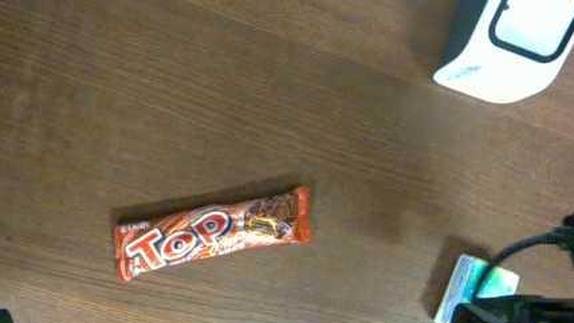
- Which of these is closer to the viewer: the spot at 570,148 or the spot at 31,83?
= spot at 31,83
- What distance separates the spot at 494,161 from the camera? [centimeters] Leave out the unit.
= 47.3
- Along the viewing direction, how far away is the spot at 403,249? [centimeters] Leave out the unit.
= 44.2
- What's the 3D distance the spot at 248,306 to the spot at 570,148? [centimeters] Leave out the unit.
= 38.0
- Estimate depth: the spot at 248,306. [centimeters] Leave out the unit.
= 39.8
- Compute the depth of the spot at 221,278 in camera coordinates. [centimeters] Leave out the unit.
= 39.3
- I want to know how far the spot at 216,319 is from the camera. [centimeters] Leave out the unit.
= 39.0
